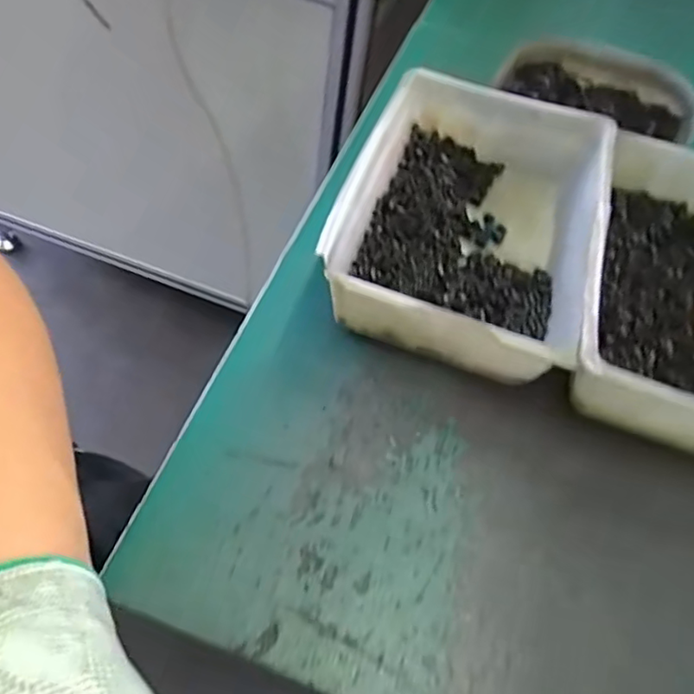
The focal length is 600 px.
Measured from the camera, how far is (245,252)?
102.7cm

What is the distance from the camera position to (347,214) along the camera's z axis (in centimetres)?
33.9

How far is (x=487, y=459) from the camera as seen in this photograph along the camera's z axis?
0.303m

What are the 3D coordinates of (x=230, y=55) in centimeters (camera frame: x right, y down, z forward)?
(-14.9, -37.1, 77.1)

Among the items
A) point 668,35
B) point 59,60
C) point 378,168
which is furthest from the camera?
point 59,60

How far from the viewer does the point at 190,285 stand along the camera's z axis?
44.66 inches

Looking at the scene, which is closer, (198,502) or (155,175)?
(198,502)

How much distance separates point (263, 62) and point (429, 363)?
0.589 metres

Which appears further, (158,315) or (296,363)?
(158,315)

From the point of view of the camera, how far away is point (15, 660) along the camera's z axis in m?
0.152

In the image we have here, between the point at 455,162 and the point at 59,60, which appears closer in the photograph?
the point at 455,162

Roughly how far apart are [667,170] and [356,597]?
319 mm

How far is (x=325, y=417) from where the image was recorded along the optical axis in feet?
1.019

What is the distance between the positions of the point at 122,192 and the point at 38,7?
0.292m

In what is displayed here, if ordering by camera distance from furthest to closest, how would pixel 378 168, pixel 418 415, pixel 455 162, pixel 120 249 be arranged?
pixel 120 249
pixel 455 162
pixel 378 168
pixel 418 415

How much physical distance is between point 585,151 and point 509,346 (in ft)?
0.604

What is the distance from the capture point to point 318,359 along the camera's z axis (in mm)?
333

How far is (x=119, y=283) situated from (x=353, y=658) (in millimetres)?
1124

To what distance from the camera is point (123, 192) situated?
40.39 inches

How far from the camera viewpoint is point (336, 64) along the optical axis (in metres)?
0.743

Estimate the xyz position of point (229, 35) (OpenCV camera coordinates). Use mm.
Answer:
(-145, -384, 749)

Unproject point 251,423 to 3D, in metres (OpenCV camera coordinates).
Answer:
(-0.048, 0.038, 0.304)

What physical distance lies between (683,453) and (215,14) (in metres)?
0.699
